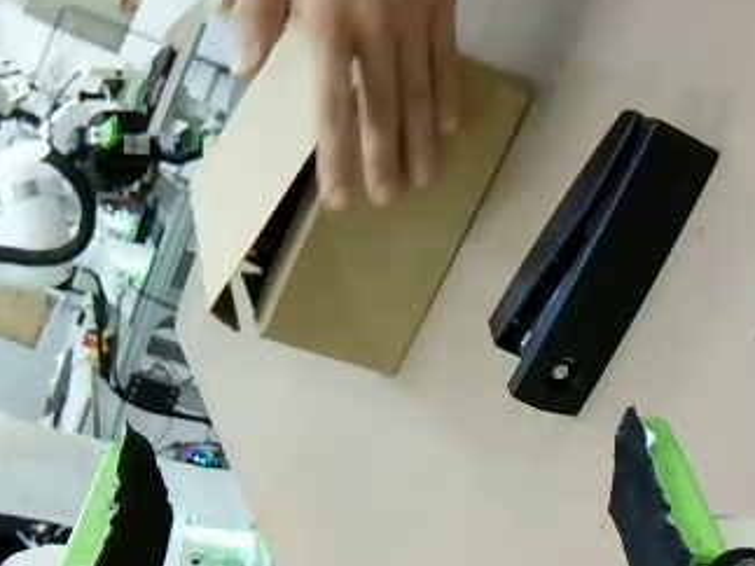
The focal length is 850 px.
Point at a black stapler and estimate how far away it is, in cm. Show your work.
Position in the image: (566, 312)
Edge pixels: (517, 395), (672, 126)
Span in the image = √((672 − 517)² + (395 − 126)²) = 310 px
Real span ≈ 12.1 cm
Distance = focal length × real span ÷ span in the image = 850 × 12.1 ÷ 310 = 33.2 cm
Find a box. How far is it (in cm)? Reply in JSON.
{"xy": [337, 284], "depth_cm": 45.2}
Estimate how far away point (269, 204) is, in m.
0.463
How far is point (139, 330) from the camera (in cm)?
226.6
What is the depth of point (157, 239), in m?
2.402
